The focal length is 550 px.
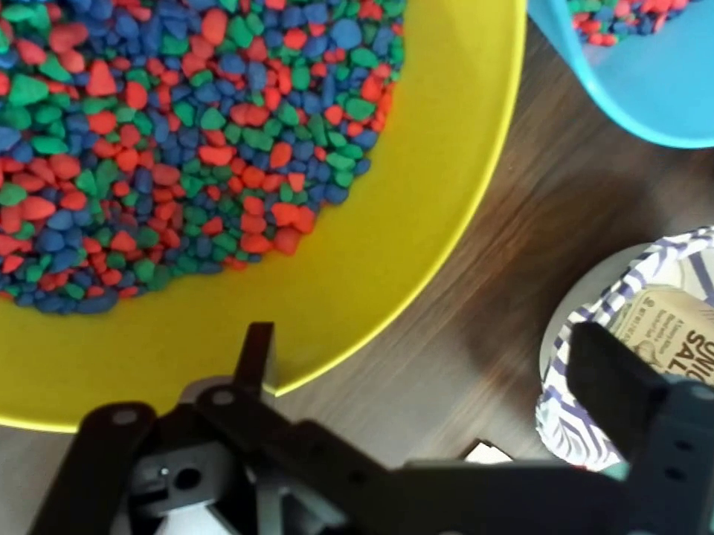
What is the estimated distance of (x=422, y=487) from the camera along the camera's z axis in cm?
8.2

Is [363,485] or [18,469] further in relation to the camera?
[18,469]

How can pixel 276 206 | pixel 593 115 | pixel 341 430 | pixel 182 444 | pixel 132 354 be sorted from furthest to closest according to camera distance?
1. pixel 341 430
2. pixel 593 115
3. pixel 276 206
4. pixel 132 354
5. pixel 182 444

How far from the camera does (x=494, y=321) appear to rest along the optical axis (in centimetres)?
29.0

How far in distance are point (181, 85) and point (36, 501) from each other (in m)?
0.185

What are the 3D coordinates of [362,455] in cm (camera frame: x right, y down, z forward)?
(0.1, 3.1, 9.1)

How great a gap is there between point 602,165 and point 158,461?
0.239 meters

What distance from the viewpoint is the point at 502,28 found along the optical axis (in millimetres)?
148

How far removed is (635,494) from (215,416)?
73 mm

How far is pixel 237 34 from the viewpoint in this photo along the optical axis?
0.540ft

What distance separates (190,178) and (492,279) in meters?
0.159

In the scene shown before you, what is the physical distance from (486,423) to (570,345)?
0.181m

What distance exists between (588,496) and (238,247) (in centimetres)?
14.0

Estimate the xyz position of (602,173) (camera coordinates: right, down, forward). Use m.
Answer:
(0.116, -0.045, 0.268)

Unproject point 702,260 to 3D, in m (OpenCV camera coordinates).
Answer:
(0.184, -0.004, 0.303)

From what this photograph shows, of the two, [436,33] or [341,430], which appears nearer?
[436,33]

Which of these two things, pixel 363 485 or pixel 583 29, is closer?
pixel 363 485

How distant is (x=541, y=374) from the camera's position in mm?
320

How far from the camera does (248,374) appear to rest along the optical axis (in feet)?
0.417

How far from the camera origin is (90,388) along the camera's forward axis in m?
0.151

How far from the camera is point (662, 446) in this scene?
95 mm

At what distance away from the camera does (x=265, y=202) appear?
19.2cm

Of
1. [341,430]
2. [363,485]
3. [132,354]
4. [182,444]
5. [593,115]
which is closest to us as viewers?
[363,485]
